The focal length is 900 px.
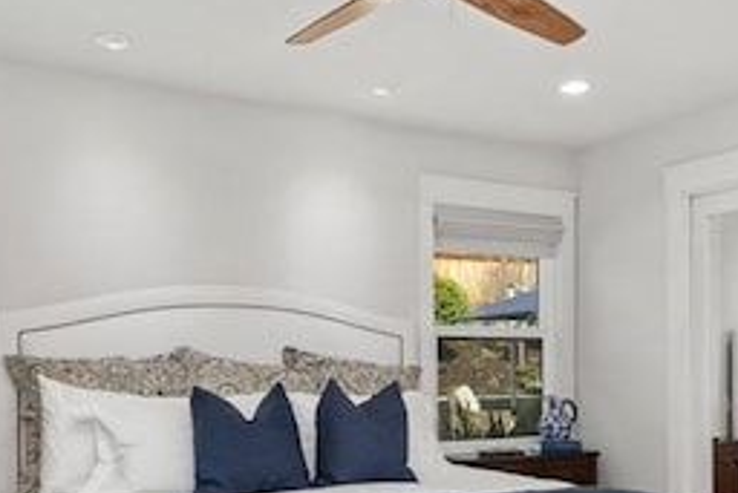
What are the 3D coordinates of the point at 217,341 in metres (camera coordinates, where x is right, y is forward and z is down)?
(-0.70, 4.18, 0.45)

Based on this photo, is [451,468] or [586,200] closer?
[451,468]

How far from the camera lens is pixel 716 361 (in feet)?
14.8

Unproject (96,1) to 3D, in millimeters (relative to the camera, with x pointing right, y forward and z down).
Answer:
(-952, 3323, -838)

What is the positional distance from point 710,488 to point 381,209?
2.20 m

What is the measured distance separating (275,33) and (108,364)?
150cm

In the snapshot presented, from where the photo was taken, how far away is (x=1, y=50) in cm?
383

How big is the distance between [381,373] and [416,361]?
418 mm

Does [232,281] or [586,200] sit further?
[586,200]

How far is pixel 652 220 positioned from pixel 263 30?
2.41 m

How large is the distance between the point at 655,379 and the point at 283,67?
8.15ft

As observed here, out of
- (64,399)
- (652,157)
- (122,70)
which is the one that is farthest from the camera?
(652,157)

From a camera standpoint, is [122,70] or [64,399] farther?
[122,70]

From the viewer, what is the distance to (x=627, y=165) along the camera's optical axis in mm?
5091

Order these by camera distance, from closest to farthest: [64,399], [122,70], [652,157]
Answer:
[64,399]
[122,70]
[652,157]

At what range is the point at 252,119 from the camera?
177 inches

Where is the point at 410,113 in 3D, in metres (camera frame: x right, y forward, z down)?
(0.21, 4.70, -0.65)

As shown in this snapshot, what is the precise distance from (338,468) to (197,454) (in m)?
0.56

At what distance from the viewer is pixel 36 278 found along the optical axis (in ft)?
12.8

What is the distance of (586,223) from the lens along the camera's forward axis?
17.5 ft

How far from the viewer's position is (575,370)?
5.30 m

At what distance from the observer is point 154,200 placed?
420 centimetres

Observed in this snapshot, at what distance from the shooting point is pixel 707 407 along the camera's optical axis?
449cm
